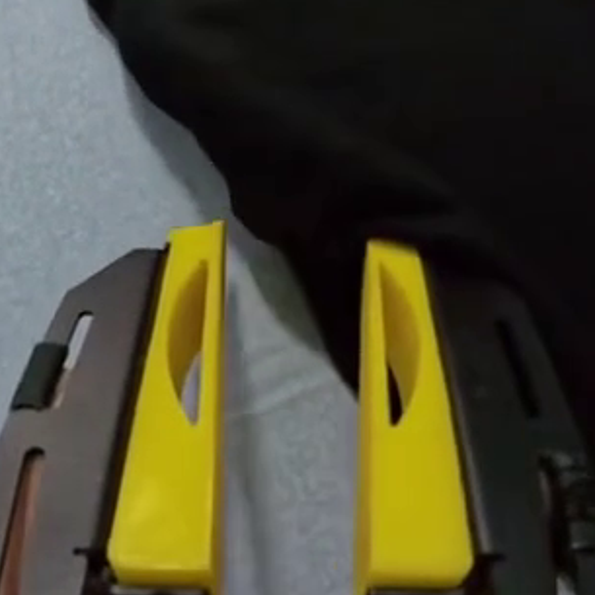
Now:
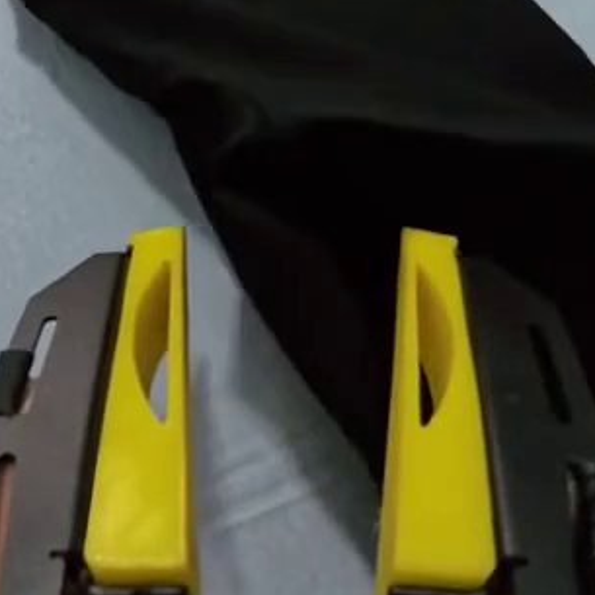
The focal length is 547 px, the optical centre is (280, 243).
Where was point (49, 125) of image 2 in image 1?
[101, 36]
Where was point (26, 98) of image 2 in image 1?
[77, 15]
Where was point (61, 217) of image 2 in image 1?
[115, 114]
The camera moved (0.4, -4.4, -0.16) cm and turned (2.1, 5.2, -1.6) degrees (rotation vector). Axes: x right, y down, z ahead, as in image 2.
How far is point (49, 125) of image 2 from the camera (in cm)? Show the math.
Same point in image 1: (101, 36)
Lens distortion: too large to triangulate
Depth by eye ≈ 28.0 cm
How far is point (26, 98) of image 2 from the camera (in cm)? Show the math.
Same point in image 1: (77, 15)
Lens distortion: too large to triangulate
Depth by eye ≈ 29.0 cm
